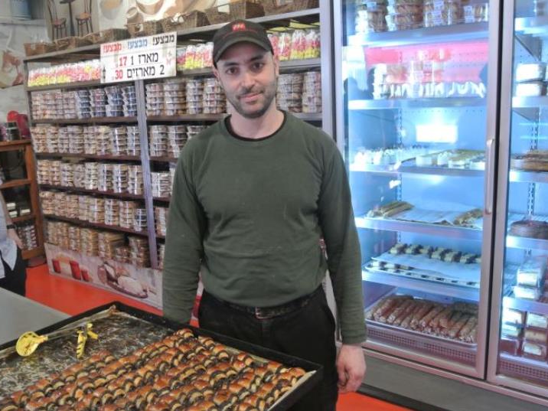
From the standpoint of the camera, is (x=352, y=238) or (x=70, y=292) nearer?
(x=352, y=238)

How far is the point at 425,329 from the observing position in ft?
10.6

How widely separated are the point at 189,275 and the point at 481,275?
5.47 feet

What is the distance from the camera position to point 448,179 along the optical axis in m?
3.43

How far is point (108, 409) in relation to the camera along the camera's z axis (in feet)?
4.14

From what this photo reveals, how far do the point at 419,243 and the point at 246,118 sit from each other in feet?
7.63

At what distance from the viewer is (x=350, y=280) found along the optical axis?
1906mm

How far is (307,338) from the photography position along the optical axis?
1.87 metres

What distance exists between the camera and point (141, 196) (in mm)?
4644

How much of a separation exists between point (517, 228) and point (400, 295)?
44.1 inches

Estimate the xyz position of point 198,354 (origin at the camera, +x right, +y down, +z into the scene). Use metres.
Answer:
(-0.21, 0.41, 1.45)

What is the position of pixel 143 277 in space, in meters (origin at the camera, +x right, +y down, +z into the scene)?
(-1.19, 0.66, 4.81)

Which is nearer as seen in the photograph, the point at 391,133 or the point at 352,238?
the point at 352,238

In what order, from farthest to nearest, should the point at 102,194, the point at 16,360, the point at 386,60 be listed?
the point at 102,194 > the point at 386,60 > the point at 16,360

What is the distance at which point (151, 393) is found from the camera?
1321 millimetres

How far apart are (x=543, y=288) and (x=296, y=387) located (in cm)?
218

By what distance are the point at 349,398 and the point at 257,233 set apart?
71.4 inches

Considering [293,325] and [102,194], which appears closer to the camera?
[293,325]

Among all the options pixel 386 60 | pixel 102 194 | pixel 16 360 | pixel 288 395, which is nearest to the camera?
pixel 288 395

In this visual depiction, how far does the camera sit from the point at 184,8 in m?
4.79

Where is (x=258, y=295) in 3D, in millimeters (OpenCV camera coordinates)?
(-53, 306, 1772)

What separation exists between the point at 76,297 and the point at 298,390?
14.4 ft

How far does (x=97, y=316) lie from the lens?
5.74 ft
